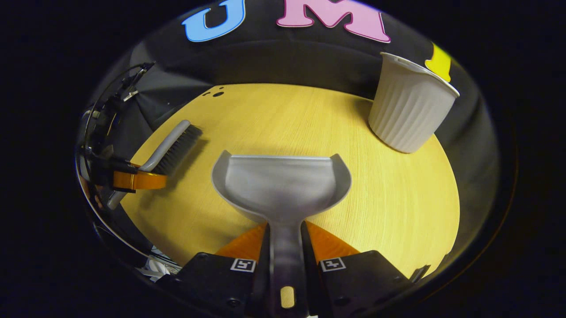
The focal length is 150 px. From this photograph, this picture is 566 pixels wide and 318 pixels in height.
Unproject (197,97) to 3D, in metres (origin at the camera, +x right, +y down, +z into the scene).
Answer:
(-0.421, -0.362, 0.528)

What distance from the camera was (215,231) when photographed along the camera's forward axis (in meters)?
0.186

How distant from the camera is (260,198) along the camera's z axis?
19.6 cm

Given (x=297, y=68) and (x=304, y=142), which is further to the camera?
(x=297, y=68)

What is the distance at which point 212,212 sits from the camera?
207 mm

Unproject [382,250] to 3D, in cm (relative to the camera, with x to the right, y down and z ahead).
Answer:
(16.2, 16.3, 14.3)

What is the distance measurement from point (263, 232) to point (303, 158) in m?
0.148

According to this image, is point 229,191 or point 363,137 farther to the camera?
point 363,137

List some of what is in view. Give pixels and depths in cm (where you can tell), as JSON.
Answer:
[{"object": "white ribbed bin", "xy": [409, 111]}, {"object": "broom", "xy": [174, 148]}, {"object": "grey dustpan", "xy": [281, 185], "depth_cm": 20.8}]

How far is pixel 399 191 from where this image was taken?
20.6 cm

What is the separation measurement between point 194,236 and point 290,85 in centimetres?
62.0

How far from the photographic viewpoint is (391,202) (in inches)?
7.69

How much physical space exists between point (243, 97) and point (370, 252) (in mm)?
554

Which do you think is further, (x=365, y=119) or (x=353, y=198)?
(x=365, y=119)

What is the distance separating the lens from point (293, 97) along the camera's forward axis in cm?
42.9

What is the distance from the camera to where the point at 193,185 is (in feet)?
0.787

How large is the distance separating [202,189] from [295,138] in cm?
23.0

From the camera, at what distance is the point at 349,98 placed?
431 millimetres
